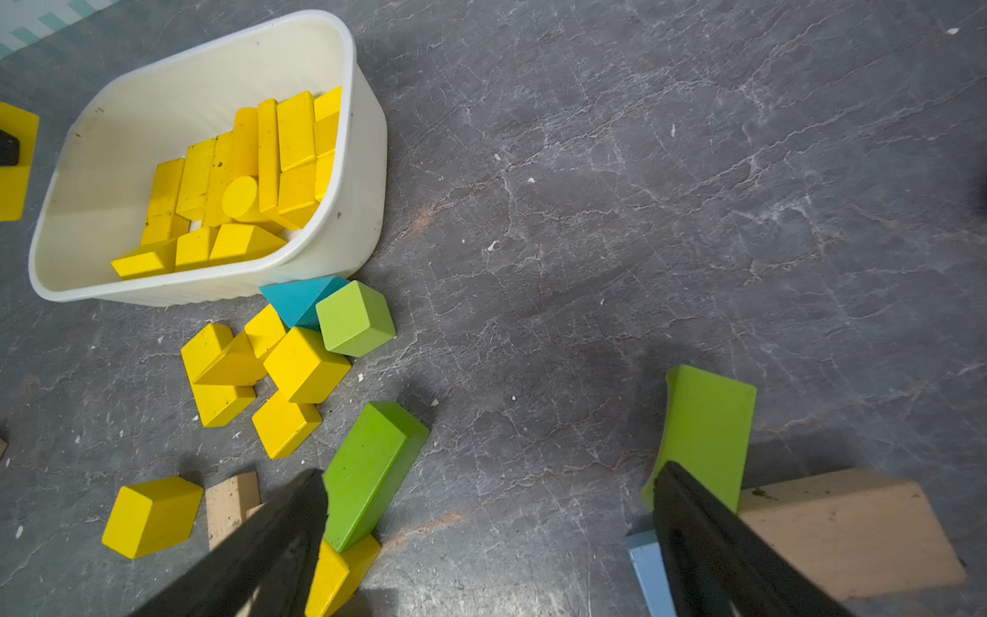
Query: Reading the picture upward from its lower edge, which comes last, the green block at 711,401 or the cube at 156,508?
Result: The green block
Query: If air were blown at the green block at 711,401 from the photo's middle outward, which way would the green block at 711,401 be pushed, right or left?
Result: Right
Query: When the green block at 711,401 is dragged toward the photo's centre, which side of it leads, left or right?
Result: Left
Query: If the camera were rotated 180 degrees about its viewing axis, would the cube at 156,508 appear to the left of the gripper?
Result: No
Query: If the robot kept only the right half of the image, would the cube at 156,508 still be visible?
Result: No
